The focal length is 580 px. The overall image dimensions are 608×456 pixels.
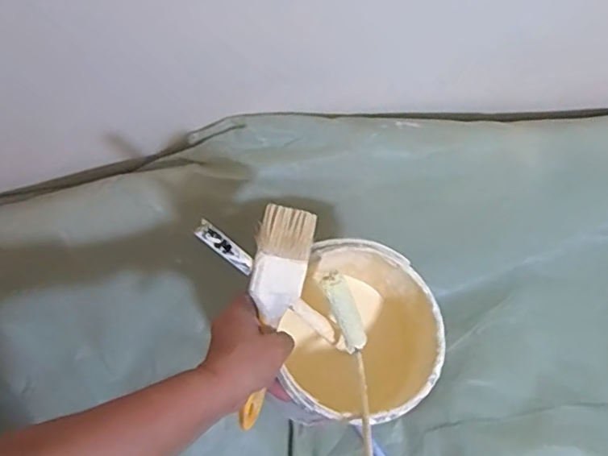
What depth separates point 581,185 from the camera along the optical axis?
85.2 cm

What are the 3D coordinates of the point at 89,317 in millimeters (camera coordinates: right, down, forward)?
(-305, 127, 822)

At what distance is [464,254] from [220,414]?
1.767ft

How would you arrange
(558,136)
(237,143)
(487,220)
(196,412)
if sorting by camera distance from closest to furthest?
(196,412) → (237,143) → (558,136) → (487,220)

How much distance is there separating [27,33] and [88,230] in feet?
0.795

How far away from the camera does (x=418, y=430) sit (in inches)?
32.59

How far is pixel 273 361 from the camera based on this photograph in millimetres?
492

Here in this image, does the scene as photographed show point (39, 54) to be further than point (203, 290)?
No

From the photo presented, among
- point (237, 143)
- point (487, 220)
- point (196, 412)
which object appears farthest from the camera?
point (487, 220)

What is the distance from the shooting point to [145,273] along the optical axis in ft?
2.660

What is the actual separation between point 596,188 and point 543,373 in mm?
287

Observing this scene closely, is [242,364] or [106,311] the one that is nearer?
[242,364]

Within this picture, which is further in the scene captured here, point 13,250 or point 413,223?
point 413,223

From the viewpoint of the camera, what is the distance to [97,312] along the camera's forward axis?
0.823 metres

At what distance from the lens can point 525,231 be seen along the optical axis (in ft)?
2.913

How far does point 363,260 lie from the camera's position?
64.5 cm

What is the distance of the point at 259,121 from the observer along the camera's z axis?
2.292ft

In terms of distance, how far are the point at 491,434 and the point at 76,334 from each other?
604 mm

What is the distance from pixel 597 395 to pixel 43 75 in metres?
0.880

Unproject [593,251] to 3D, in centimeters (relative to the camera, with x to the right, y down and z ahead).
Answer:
(45.4, 3.7, 90.2)

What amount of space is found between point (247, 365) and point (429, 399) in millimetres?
448

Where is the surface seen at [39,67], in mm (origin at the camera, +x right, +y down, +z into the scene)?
(-328, -200, 716)

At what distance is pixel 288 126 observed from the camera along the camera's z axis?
70.7cm
